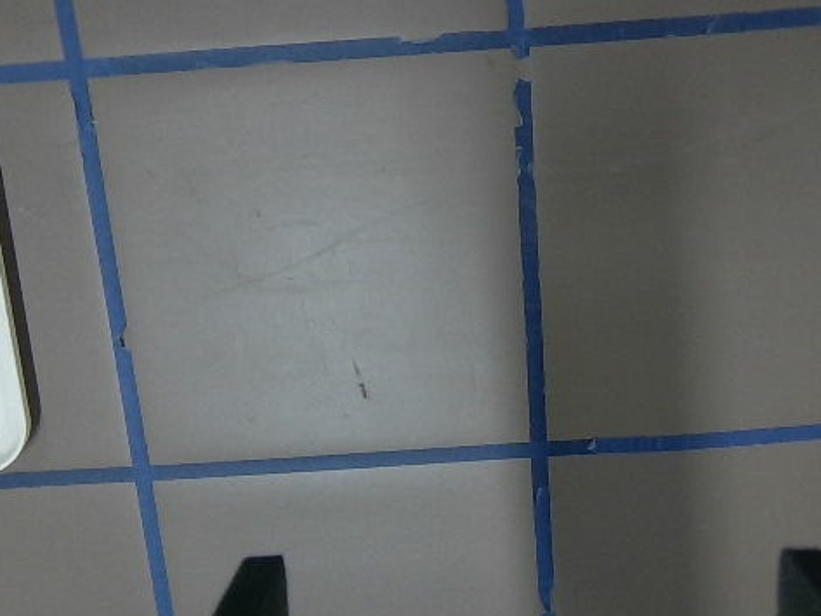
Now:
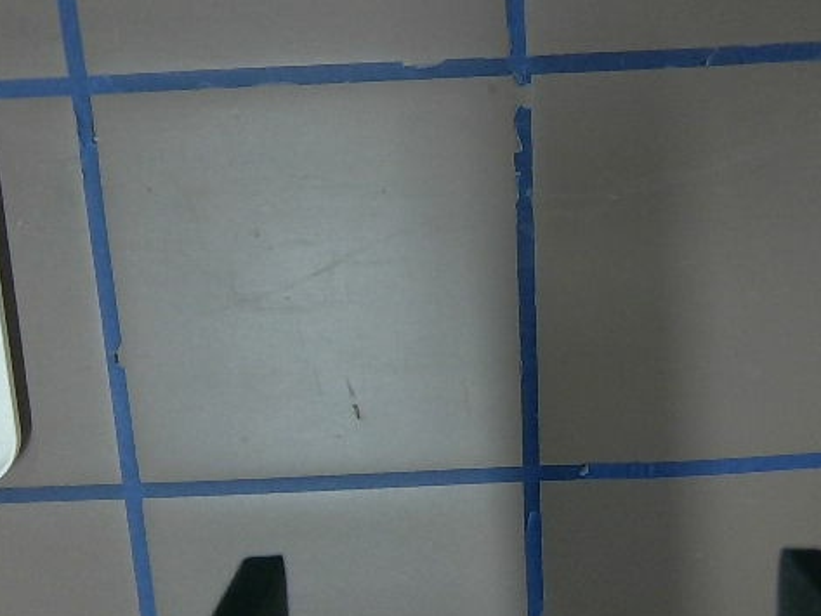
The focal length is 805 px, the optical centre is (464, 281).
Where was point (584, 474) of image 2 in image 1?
[591, 449]
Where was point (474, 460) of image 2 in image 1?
[481, 437]
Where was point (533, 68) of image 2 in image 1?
[532, 40]
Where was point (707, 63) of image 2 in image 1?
[708, 31]
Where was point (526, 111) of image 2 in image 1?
[526, 84]
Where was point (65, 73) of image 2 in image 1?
[60, 57]
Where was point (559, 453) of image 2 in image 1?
[566, 429]
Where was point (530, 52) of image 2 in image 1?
[528, 24]
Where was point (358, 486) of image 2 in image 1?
[366, 465]
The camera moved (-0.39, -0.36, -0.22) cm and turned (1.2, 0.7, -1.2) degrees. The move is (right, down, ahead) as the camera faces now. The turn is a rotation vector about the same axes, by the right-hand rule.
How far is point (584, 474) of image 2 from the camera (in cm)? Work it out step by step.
In image 1: (591, 449)
Lens distortion: small
Corrected for the turn = (591, 449) rotated by (-1.2, -0.7, 1.2) degrees = (578, 469)
Parallax in x = 578 − 584 = -6 px, too small to triangulate
Depth ≈ 48.9 cm
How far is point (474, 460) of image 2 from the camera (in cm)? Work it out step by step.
In image 1: (481, 437)
Lens distortion: small
Corrected for the turn = (481, 437) rotated by (-1.2, -0.7, 1.2) degrees = (468, 455)
Parallax in x = 468 − 474 = -6 px, too small to triangulate
Depth ≈ 48.6 cm
